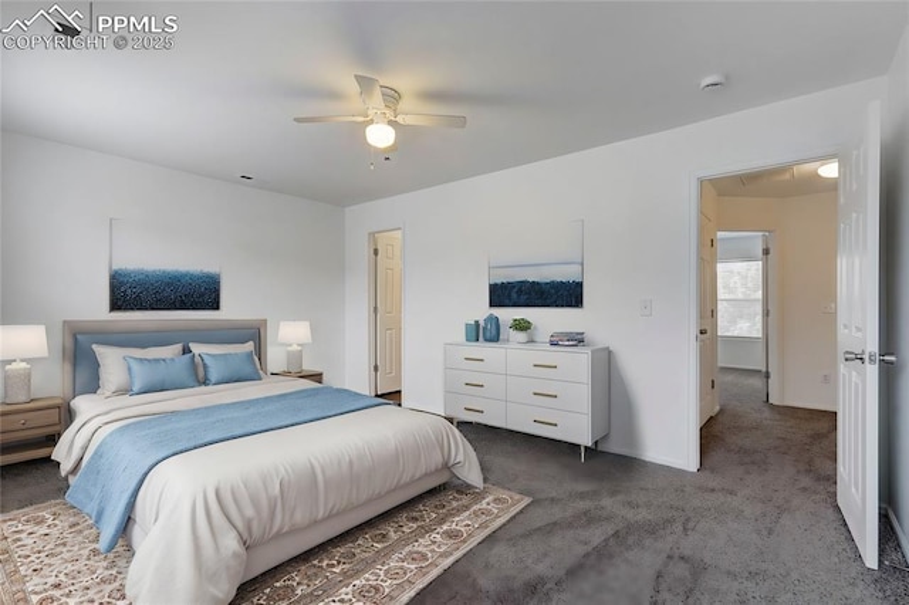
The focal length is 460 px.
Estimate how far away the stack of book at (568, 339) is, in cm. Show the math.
Endpoints: (548, 339), (585, 338)
True size ≈ 29.5 cm
Size in the image = √((585 - 548)² + (339 - 338)²) = 37 px
Depth = focal length · true size / size in the image = 460 · 29.5 / 37 = 366.8 cm
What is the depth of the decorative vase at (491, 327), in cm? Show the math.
Endpoints: (491, 312), (491, 342)
True size ≈ 27.9 cm
Size in the image = 342 - 312 = 30 px
Depth = focal length · true size / size in the image = 460 · 27.9 / 30 = 427.8 cm
